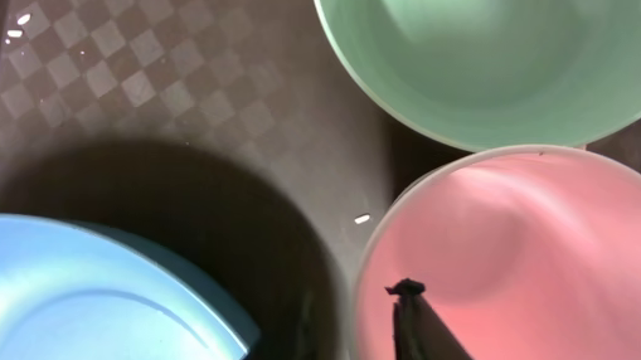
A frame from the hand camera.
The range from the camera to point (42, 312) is 19.4 cm.
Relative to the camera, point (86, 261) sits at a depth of 17.5 cm.
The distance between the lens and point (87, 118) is 18.5 cm.
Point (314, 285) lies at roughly 17.7 cm from the camera.
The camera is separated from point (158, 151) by 18.2 cm.
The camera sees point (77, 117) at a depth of 18.6 cm.
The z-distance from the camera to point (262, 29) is 17.1 cm.
